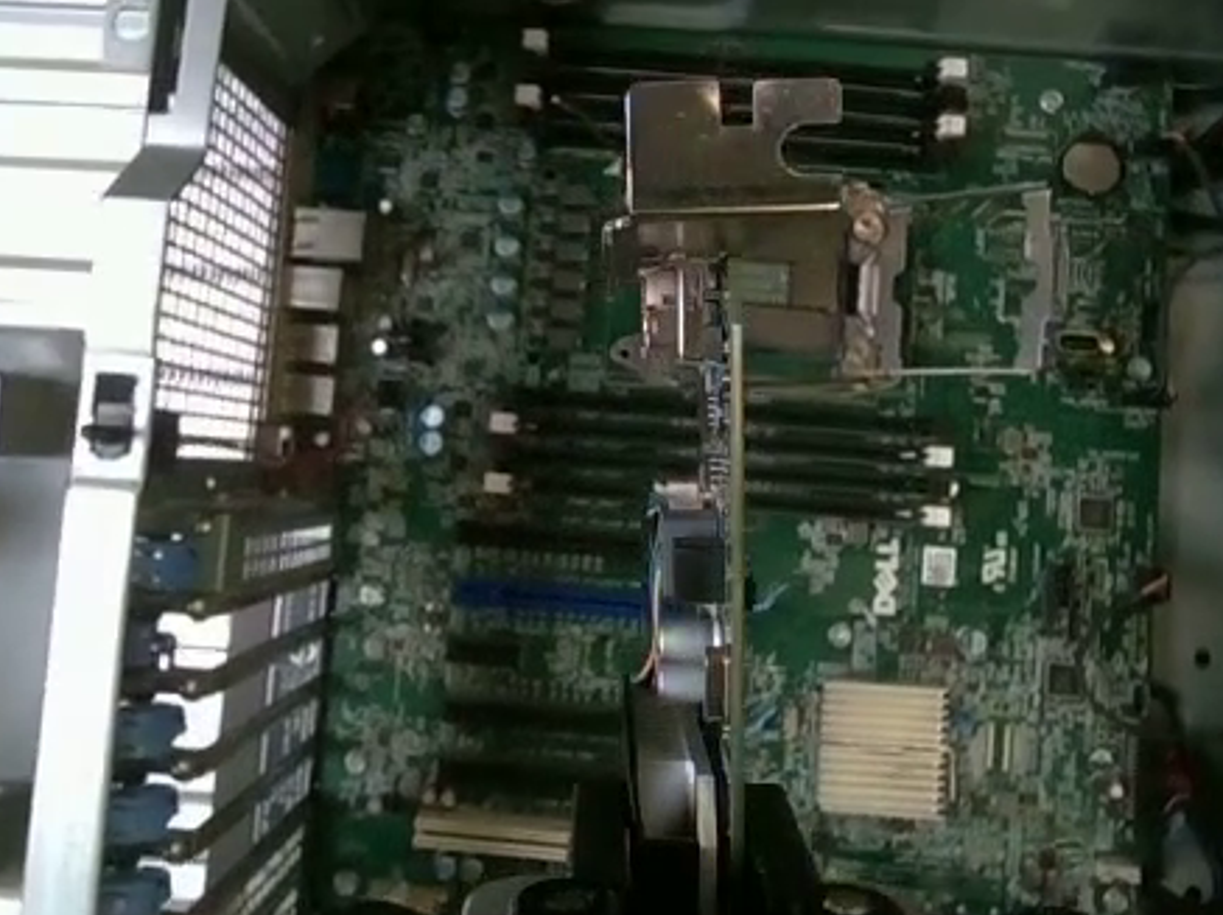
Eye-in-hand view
Operator: Where in the image do you see the square finned heatsink, and how far from the camera (in centimeters)? Format: JSON
Robot: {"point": [896, 751], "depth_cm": 37.6}
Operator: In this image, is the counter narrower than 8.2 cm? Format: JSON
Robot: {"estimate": null}
